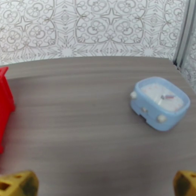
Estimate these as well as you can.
Forward gap along the tool axis between gripper tips and the small pale blue box seen at (160, 102) (millimeters)? 150 mm
Is the small pale blue box seen at (160, 102) right of the gripper or left of it? Right
